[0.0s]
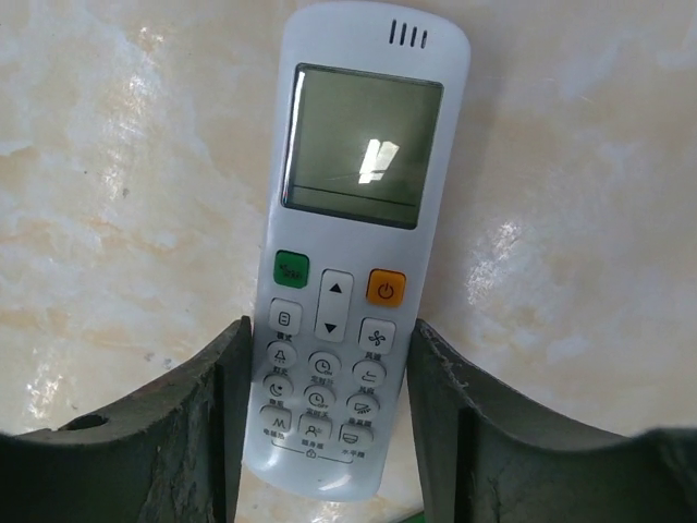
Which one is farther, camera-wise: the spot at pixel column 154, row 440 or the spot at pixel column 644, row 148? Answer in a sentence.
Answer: In terms of distance to the camera, between the spot at pixel column 154, row 440 and the spot at pixel column 644, row 148 the larger belongs to the spot at pixel column 644, row 148.
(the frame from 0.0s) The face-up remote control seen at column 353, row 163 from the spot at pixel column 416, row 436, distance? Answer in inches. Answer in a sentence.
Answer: A straight line from the face-up remote control seen at column 353, row 163 to the spot at pixel column 416, row 436 would be 2.9 inches long.
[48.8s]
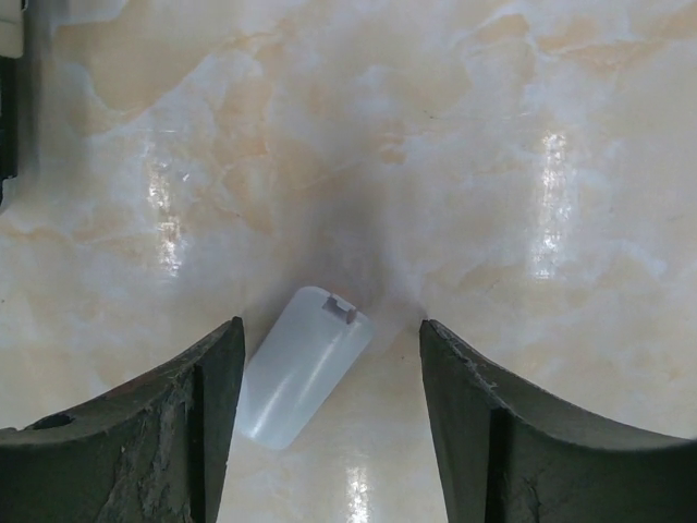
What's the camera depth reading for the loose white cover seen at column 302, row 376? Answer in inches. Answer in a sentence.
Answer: The loose white cover seen at column 302, row 376 lies at roughly 5.9 inches from the camera.
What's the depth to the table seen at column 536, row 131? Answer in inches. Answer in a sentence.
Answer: The table seen at column 536, row 131 lies at roughly 5.3 inches from the camera.
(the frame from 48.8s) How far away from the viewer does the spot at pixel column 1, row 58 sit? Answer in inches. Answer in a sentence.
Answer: The spot at pixel column 1, row 58 has a depth from the camera of 4.5 inches.
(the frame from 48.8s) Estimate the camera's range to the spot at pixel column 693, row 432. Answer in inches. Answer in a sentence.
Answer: The camera is separated from the spot at pixel column 693, row 432 by 6.3 inches.
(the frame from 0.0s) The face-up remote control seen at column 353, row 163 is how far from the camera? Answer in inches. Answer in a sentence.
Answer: The camera is separated from the face-up remote control seen at column 353, row 163 by 4.8 inches.
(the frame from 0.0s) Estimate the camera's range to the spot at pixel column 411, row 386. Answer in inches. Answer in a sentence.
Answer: Measured from the camera, the spot at pixel column 411, row 386 is 5.2 inches away.
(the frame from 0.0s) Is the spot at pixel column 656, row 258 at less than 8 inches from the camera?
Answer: Yes
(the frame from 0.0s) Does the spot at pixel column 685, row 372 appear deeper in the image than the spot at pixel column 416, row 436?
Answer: Yes
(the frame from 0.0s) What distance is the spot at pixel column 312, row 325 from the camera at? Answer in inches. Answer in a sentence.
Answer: The spot at pixel column 312, row 325 lies at roughly 5.2 inches from the camera.
